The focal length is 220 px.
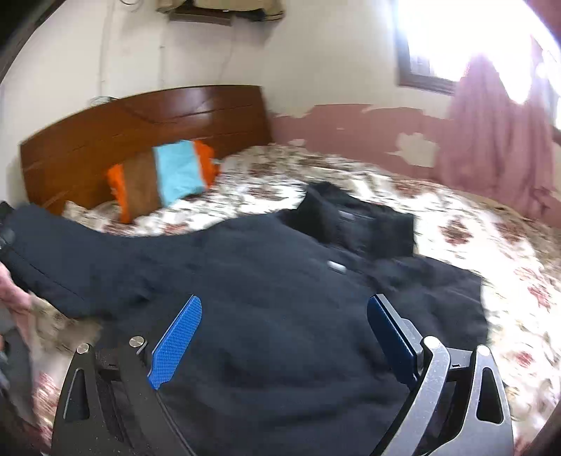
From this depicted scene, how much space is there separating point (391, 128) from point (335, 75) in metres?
0.435

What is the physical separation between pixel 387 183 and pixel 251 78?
3.725ft

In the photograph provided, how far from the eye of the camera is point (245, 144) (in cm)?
123.4

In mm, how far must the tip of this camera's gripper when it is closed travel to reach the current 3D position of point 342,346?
115

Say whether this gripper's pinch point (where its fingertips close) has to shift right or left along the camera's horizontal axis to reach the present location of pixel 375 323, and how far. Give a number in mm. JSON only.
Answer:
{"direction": "right", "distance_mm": 46}

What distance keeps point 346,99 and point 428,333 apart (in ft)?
3.910

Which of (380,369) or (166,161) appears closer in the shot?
(380,369)

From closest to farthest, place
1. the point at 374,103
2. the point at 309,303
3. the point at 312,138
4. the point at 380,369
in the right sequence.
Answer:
the point at 380,369
the point at 309,303
the point at 374,103
the point at 312,138

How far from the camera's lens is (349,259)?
299 millimetres

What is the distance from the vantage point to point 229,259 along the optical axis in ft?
0.919

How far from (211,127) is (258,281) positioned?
3.509 ft

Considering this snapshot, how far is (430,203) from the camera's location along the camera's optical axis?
597mm

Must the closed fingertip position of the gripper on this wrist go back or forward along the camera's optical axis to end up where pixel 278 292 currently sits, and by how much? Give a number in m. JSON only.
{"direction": "forward", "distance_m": 0.109}

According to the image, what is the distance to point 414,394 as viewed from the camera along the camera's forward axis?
0.148 feet

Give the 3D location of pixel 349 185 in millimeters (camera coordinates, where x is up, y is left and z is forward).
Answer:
(200, -251, 782)

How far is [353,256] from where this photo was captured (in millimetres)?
303

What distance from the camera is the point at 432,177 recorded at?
865mm

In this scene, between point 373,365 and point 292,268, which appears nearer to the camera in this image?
point 373,365

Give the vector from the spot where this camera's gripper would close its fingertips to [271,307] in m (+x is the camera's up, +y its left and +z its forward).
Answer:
(-0.036, 0.013, 0.094)

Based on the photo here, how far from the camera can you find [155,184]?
2.314ft

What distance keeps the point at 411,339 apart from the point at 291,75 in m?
1.482

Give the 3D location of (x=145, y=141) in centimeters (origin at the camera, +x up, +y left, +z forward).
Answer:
(44.6, 62.7, 77.7)

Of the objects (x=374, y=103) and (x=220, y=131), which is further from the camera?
(x=220, y=131)

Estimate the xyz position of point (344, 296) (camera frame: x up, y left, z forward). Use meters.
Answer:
(-0.068, -0.073, 0.244)

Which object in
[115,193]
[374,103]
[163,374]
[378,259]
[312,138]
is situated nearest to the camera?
[163,374]

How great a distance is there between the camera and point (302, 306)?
0.743 ft

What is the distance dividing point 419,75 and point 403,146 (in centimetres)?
40.3
